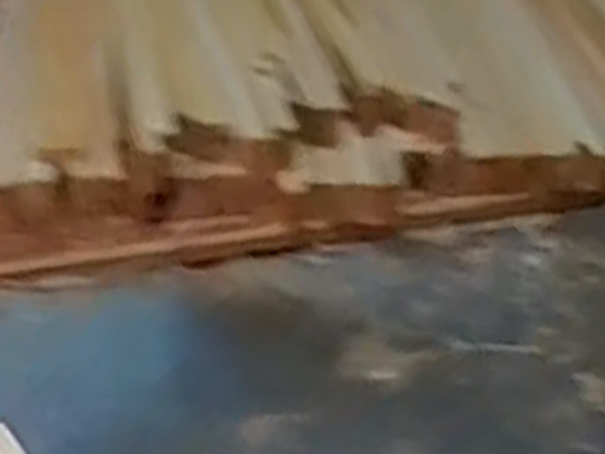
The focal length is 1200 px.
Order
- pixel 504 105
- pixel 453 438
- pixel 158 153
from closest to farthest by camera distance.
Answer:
pixel 453 438, pixel 158 153, pixel 504 105

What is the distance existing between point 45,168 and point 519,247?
0.394 m

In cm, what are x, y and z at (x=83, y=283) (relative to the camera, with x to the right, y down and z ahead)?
(-16.6, 4.3, 92.2)

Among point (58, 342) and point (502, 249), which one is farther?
point (502, 249)

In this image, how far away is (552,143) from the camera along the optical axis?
103.5cm

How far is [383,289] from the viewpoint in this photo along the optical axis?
3.096 feet

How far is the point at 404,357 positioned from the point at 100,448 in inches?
9.21

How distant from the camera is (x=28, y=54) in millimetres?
1097

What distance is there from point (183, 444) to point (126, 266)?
187 mm

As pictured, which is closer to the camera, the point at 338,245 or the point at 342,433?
the point at 342,433

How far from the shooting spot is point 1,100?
1.051 m

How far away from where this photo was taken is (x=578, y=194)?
1071 mm

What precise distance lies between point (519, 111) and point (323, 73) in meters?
0.176

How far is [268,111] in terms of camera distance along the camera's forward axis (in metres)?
0.975

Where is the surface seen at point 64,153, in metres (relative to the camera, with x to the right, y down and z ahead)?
(-0.192, -0.059, 0.979)

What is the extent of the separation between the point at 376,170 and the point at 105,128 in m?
0.221

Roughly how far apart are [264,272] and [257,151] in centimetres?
9.6

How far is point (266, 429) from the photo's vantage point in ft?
2.680

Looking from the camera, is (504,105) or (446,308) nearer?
(446,308)

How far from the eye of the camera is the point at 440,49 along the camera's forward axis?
3.532 ft

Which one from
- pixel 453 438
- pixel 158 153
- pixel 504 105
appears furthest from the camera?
pixel 504 105

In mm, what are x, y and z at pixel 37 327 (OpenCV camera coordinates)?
(-193, 73, 884)

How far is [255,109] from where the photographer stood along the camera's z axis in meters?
0.978
